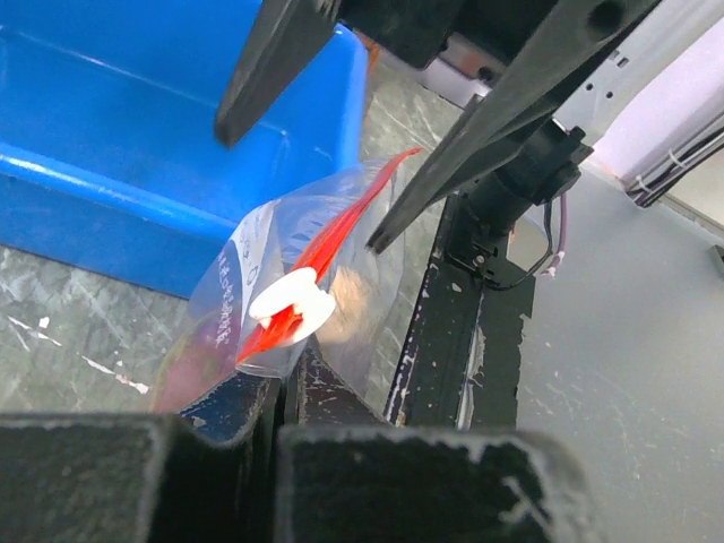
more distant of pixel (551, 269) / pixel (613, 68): pixel (551, 269)
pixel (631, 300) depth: 631 mm
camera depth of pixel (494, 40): 178 mm
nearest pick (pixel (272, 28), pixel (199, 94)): pixel (272, 28)
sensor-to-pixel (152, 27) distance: 473 mm
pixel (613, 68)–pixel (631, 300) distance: 304 mm
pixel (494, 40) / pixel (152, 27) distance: 425 mm
